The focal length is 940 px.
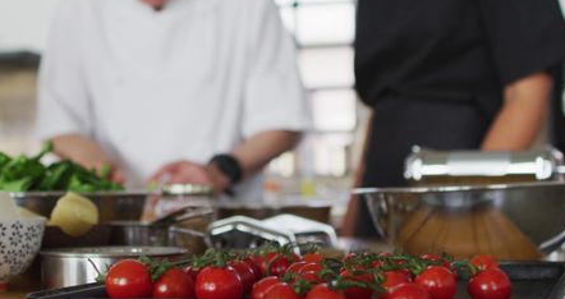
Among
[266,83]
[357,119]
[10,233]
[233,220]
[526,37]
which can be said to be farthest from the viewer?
[357,119]

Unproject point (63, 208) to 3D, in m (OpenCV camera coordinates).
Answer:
(-0.26, 0.07, 1.09)

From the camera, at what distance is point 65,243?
1098mm

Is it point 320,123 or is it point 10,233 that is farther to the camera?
point 320,123

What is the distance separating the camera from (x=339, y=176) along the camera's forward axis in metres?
6.47

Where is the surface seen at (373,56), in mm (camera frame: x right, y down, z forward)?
(178, -181, 1854)

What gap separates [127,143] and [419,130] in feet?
2.43

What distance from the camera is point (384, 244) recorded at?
4.81 feet

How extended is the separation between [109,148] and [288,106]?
44 cm

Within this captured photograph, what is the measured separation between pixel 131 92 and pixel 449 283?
165 centimetres

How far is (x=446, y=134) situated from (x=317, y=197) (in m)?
3.89

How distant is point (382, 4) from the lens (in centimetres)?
190

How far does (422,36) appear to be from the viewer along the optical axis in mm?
1788

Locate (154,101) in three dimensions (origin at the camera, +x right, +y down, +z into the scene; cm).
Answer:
(-30, -11, 221)

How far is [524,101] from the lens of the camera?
1670mm

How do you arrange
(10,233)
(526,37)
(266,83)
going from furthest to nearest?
(266,83), (526,37), (10,233)

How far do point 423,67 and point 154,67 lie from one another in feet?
2.35

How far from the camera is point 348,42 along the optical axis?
6.71 metres

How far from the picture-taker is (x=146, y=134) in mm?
2209

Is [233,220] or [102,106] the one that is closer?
[233,220]

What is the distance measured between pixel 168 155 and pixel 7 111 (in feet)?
14.6

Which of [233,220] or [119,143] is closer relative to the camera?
[233,220]

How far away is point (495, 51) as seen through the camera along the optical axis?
5.63ft
